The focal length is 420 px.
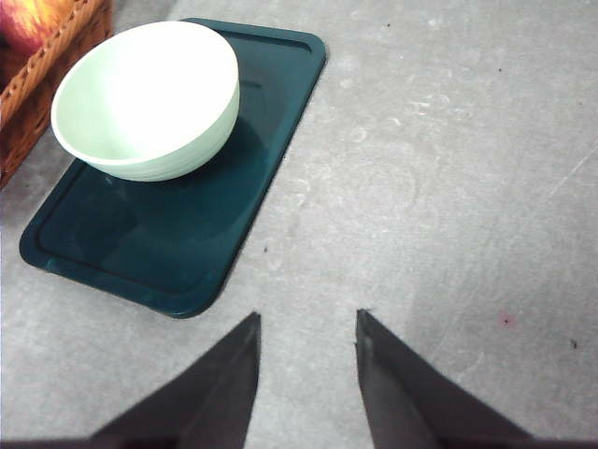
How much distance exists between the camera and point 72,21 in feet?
1.101

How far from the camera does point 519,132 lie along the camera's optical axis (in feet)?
1.025

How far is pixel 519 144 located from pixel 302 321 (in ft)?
0.660

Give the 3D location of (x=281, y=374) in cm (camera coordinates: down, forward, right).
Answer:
(9.1, 25.4, -1.5)

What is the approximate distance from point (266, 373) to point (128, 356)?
9.1 cm

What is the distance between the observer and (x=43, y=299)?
29.6cm

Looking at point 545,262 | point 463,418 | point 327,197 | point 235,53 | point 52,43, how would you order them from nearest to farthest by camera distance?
point 463,418, point 545,262, point 327,197, point 52,43, point 235,53

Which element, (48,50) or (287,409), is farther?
(48,50)

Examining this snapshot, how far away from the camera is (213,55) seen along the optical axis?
31.4cm

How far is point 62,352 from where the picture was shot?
0.277 meters

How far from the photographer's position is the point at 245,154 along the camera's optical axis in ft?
1.080

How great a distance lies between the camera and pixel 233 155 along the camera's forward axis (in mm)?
330

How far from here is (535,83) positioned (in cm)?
33.1

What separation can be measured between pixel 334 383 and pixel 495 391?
90 mm

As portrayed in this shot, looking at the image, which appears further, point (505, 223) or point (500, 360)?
point (505, 223)

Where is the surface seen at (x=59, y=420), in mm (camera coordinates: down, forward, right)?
(119, 256, -150)

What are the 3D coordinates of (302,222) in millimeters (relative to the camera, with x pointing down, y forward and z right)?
(-1, 300, -3)

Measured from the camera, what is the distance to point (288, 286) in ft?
0.916

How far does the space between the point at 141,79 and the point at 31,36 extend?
0.380ft

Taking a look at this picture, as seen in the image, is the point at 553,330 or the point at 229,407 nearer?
the point at 229,407

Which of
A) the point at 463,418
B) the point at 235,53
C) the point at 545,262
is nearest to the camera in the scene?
the point at 463,418

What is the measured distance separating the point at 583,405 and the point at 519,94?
222mm

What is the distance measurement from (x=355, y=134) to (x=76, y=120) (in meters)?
0.204
